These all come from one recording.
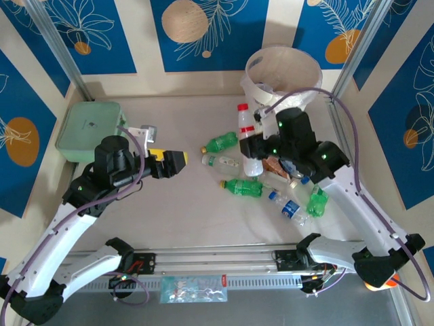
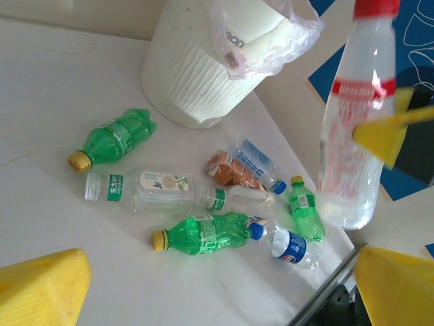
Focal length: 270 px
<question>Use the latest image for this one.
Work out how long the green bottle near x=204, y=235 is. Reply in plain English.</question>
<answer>Estimated 16.1 centimetres.</answer>
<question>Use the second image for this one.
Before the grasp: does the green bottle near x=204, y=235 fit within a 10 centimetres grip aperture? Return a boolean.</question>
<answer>true</answer>
